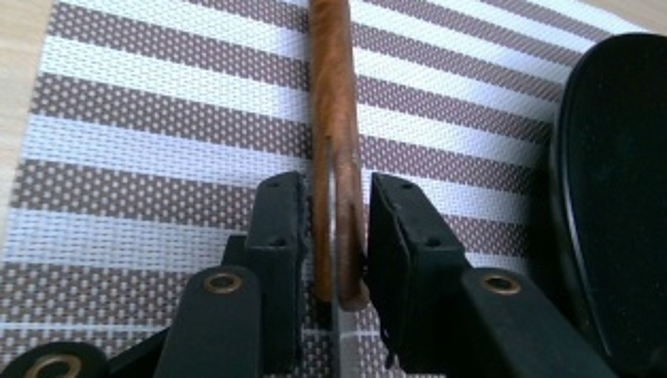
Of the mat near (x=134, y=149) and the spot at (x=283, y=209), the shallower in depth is the spot at (x=283, y=209).
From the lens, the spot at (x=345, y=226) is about 9.6 centimeters away.
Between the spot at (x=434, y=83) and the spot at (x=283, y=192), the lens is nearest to the spot at (x=283, y=192).
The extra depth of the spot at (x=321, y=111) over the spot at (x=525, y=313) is 4.4 centimeters.
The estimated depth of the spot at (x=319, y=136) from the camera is 10.5 centimeters.
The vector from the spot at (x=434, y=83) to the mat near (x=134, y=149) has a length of 10.4 centimeters.
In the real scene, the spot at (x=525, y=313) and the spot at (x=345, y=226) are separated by 4.1 centimeters, point to point.
